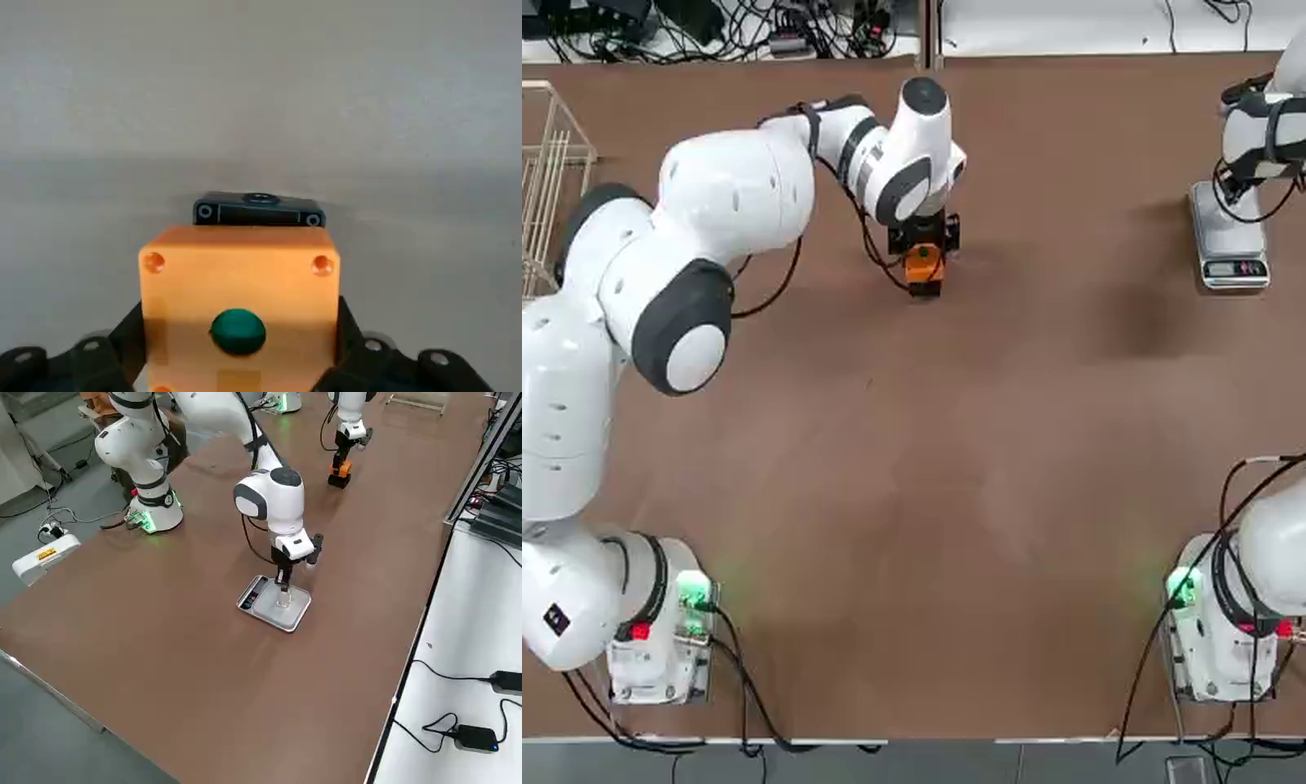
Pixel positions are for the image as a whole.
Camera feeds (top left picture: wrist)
| width across the green button at (238, 332) | 0.8 inches. |
| which farther the flat black block at (261, 210) vs the green button at (238, 332) | The flat black block. |
| measured depth of the orange button box at (237, 276) | 4.8 inches. |
